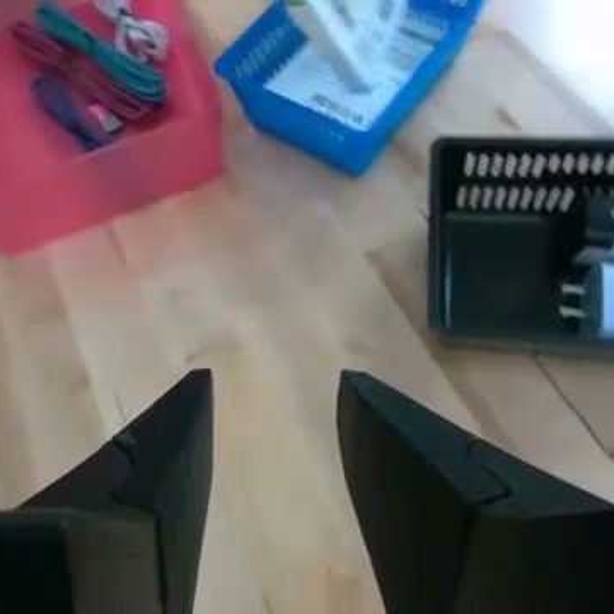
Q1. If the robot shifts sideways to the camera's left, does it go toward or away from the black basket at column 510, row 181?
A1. away from

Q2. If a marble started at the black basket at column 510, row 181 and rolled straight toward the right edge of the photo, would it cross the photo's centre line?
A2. no

